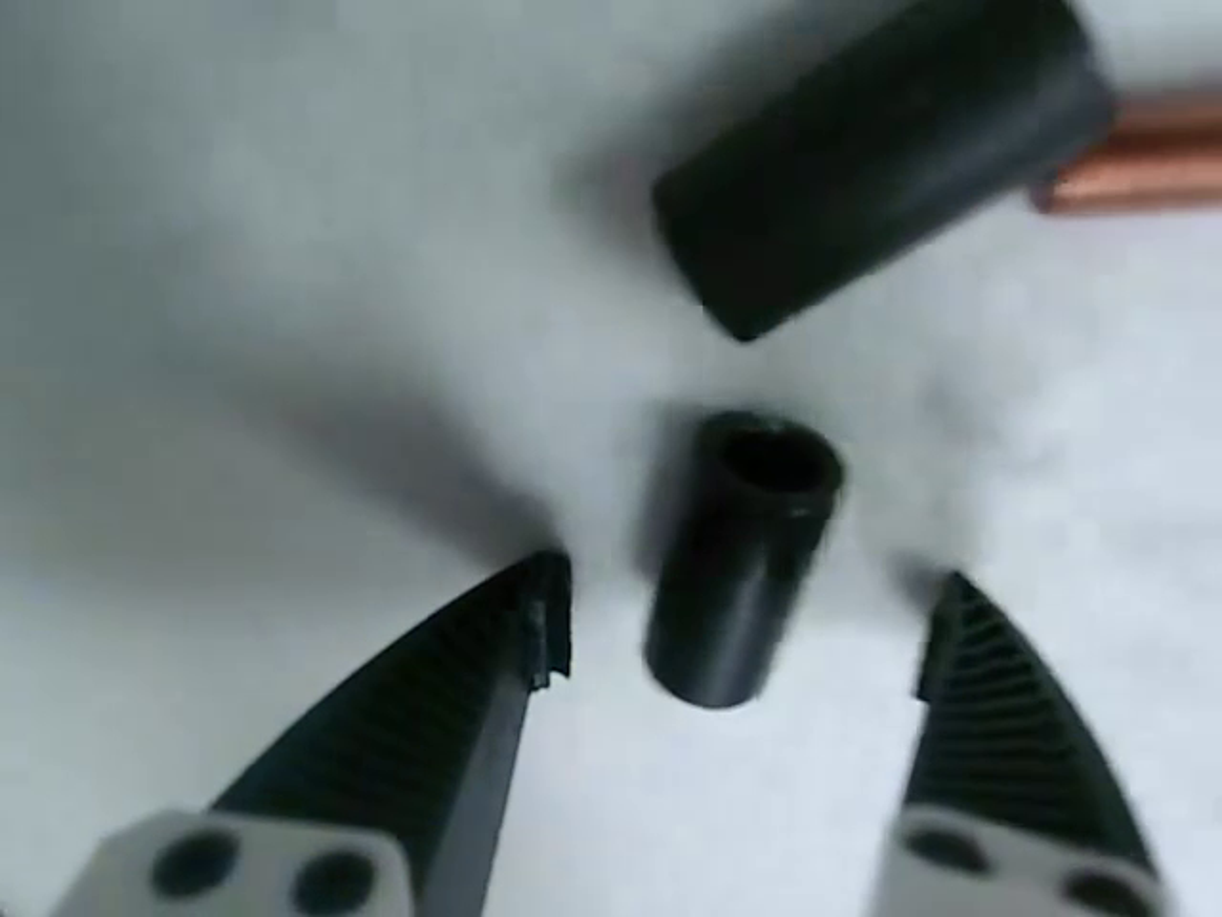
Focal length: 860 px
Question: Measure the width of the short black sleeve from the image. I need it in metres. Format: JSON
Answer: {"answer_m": 0.016}

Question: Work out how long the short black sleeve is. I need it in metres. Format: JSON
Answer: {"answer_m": 0.037}

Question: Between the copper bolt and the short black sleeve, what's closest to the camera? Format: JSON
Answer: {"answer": "copper bolt"}

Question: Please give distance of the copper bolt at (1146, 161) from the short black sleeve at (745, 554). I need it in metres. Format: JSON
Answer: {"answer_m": 0.051}

